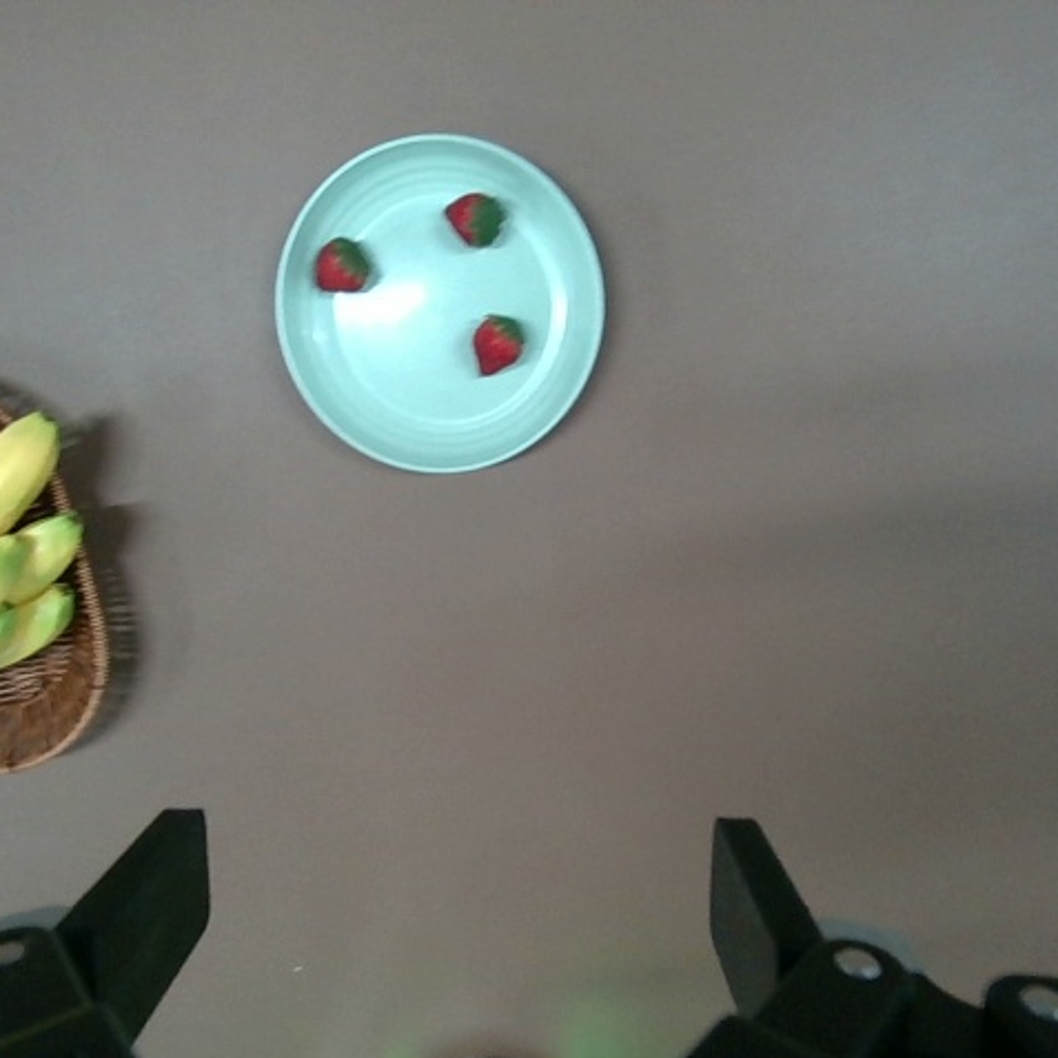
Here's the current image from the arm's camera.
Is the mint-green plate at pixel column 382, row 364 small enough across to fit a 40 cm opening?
Yes
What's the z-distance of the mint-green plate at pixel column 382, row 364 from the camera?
55.0 cm
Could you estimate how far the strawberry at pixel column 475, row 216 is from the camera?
50.0 cm
